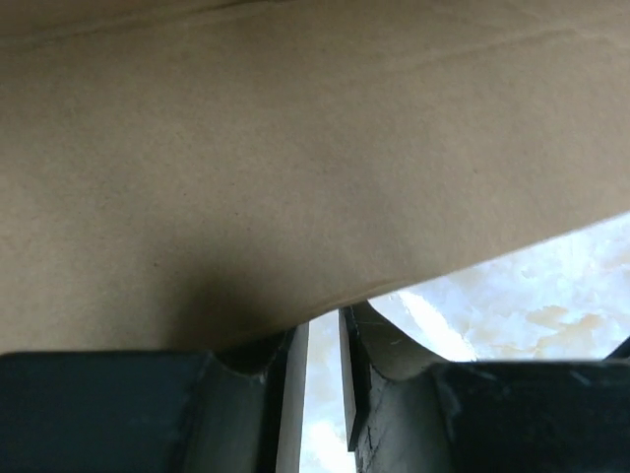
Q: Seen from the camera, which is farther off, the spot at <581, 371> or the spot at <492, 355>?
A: the spot at <492, 355>
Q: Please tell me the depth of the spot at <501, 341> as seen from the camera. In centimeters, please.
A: 24.8 cm
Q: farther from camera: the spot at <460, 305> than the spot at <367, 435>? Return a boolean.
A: true
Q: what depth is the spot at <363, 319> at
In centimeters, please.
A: 10.2 cm
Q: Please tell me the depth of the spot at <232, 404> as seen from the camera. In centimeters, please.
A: 4.8 cm
